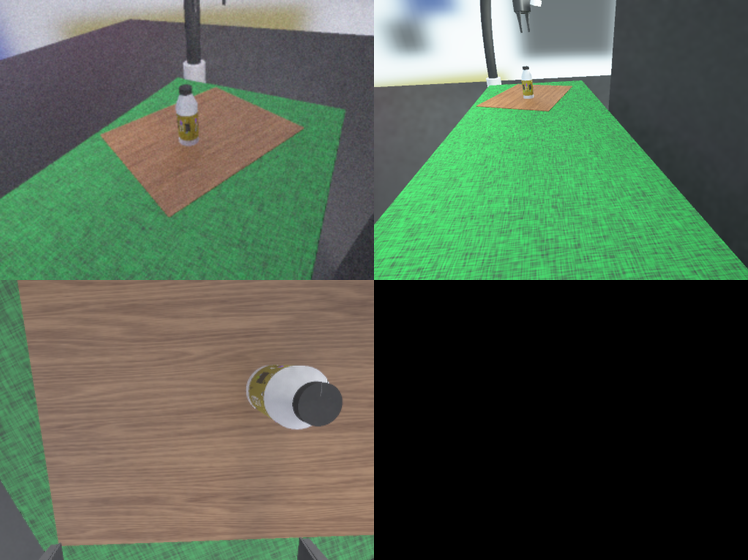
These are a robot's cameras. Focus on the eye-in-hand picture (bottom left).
Operator: Along the approach direction, how far must the gripper still advance to reach the bottle seen at (x=294, y=396) in inches?
Robot: About 5.8 inches.
Operator: Report the horizontal and vertical correction that brings the gripper in line with the bottle seen at (x=294, y=396). Answer in inches.
Robot: 3.3 inches right and 1.2 inches up in the gripper frame.
